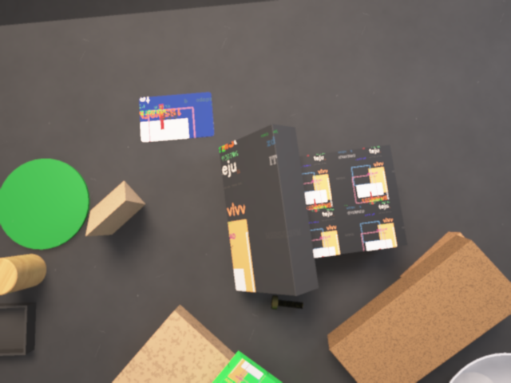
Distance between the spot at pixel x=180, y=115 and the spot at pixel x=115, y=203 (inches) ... 5
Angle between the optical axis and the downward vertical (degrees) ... 6
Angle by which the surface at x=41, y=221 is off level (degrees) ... 0
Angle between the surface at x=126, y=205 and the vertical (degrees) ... 1
